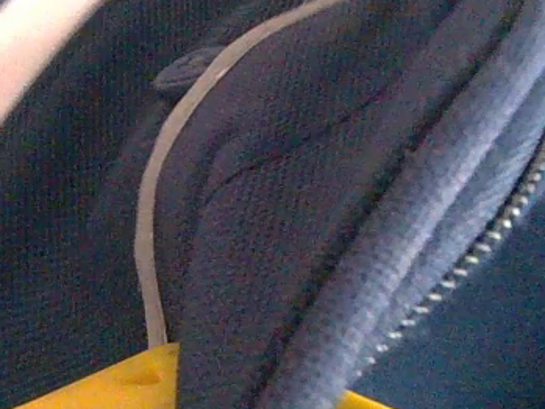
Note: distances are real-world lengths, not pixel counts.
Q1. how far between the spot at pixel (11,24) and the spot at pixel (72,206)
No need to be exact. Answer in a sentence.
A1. The distance of the spot at pixel (11,24) from the spot at pixel (72,206) is about 7 cm.

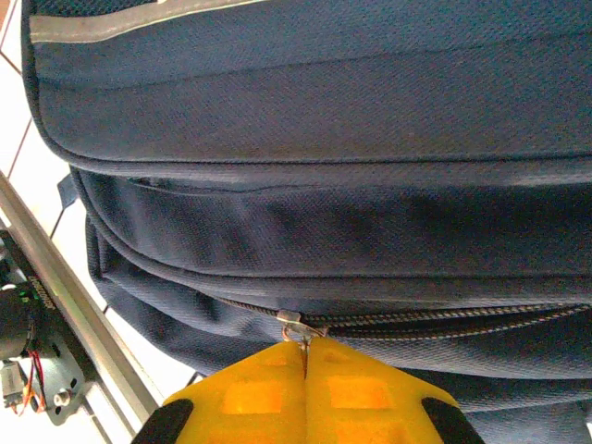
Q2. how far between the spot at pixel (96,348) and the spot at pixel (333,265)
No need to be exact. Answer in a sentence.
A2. The distance of the spot at pixel (96,348) from the spot at pixel (333,265) is about 29 cm.

